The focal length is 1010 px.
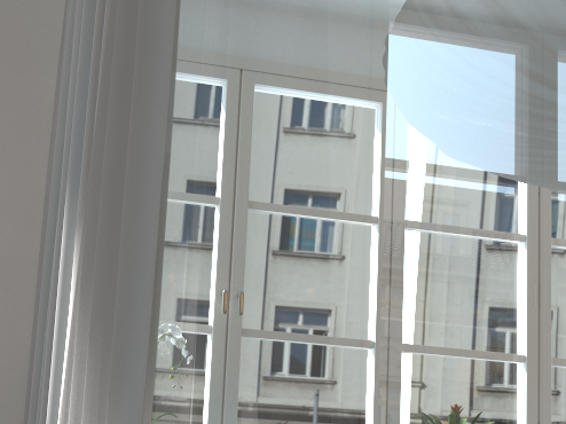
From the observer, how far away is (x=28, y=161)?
9.77 ft

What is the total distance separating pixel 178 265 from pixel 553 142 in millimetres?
963

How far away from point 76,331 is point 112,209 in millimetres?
153

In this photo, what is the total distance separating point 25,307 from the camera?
2866 mm

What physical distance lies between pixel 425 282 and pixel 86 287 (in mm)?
633

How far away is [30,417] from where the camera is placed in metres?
2.28

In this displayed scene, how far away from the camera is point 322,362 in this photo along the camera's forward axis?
80 centimetres

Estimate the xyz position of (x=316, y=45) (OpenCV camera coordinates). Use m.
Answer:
(0.03, -0.15, 0.92)

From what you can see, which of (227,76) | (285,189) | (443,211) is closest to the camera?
(443,211)

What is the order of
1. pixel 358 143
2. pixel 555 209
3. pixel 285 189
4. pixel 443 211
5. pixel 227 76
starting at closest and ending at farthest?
pixel 555 209 < pixel 443 211 < pixel 358 143 < pixel 285 189 < pixel 227 76

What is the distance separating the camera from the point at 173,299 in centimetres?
144

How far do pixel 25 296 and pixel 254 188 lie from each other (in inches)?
77.2

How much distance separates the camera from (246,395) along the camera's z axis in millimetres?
999

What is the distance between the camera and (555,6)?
1.75 feet

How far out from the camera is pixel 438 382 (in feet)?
1.97

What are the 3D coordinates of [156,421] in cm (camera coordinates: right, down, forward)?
(-19, 31, 146)

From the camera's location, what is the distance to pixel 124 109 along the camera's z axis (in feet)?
4.07

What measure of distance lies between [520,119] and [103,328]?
717mm

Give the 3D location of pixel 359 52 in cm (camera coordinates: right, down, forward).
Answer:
(6, -12, 81)

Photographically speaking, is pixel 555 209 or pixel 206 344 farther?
pixel 206 344

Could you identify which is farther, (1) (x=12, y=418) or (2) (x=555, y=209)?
(1) (x=12, y=418)

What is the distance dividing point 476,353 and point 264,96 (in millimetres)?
566

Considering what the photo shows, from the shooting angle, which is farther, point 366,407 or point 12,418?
point 12,418
